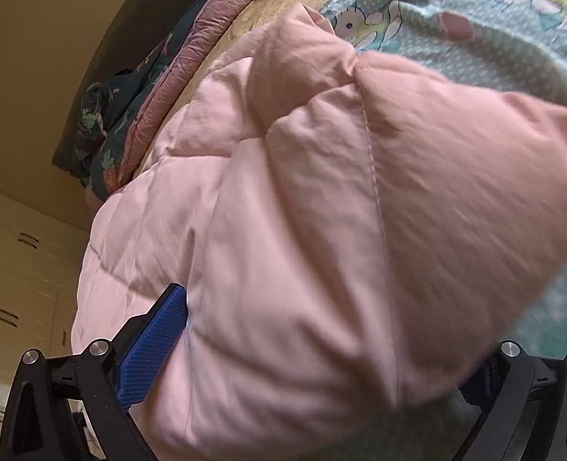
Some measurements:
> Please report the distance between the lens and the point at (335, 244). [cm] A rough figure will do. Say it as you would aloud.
Five centimetres
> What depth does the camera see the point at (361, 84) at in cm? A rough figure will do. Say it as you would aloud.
Five centimetres
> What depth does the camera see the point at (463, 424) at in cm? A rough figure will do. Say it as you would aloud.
Seven centimetres
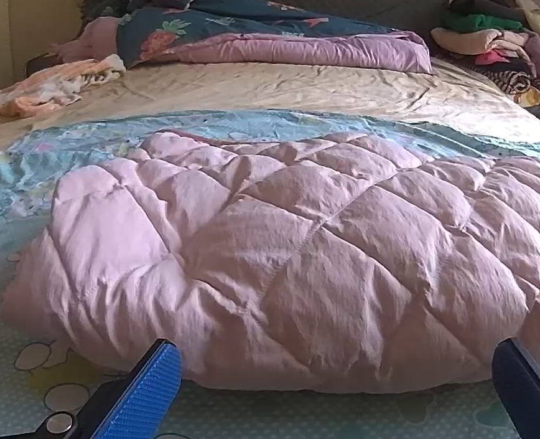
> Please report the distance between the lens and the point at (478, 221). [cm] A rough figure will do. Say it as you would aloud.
Twenty-five centimetres
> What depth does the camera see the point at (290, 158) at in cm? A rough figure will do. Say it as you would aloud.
Thirty-four centimetres
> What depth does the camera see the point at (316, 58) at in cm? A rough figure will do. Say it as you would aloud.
One hundred twenty-nine centimetres
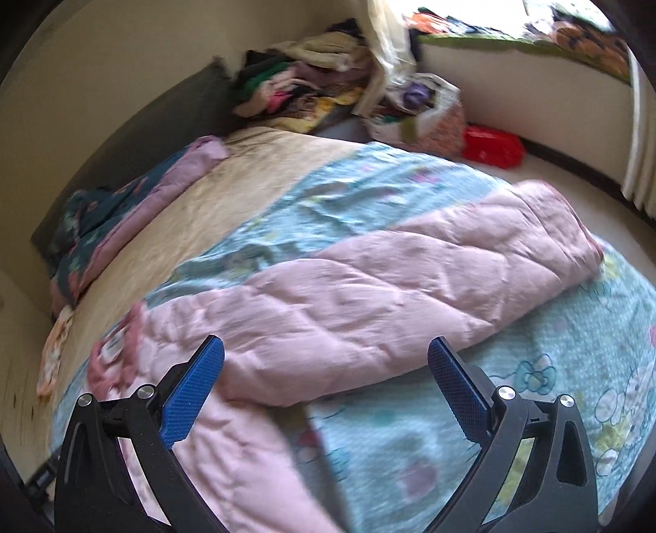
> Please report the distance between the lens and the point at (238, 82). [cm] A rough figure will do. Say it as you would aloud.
One hundred twenty-seven centimetres
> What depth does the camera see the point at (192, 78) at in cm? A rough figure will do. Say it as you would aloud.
One hundred twenty-six centimetres
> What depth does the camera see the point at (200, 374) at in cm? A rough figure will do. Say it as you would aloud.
Nine centimetres
